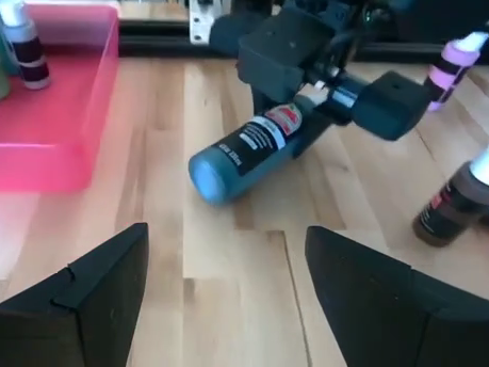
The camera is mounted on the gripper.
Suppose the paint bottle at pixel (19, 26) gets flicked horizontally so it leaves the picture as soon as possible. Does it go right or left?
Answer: left
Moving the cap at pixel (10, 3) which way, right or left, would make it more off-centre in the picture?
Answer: left
